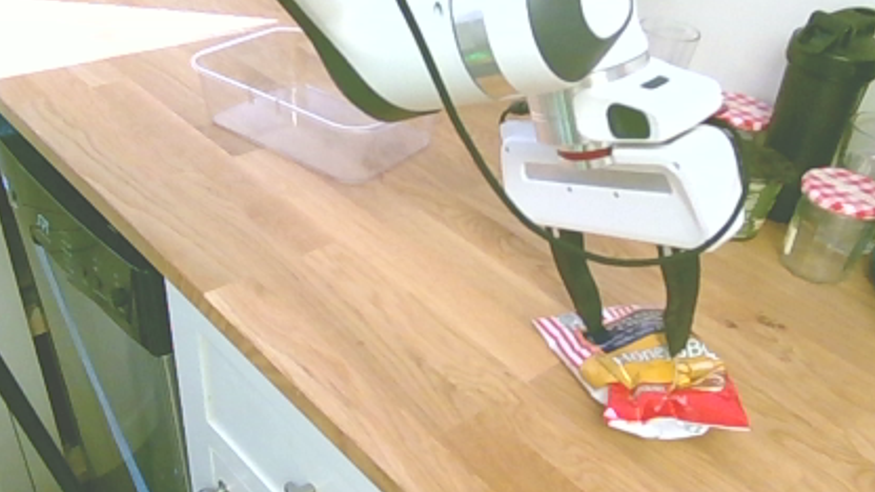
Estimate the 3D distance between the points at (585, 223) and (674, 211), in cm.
8.5
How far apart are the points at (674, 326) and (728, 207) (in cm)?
10.7
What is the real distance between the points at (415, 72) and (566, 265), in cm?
24.1
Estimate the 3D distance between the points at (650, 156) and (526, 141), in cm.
12.4
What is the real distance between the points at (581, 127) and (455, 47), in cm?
12.1
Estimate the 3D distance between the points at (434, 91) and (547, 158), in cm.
15.2
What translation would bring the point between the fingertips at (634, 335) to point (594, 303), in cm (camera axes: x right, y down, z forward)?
-2.7, -2.5, 2.4
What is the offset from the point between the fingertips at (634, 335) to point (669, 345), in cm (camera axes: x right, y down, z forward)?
1.6, 0.6, -4.3
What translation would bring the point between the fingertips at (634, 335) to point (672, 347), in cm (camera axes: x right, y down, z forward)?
1.8, 0.7, -4.4
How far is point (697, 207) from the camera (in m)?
0.515
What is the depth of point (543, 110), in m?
0.551
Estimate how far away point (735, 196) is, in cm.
52.9
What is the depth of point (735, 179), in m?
0.527
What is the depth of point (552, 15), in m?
0.427
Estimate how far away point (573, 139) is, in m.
0.546
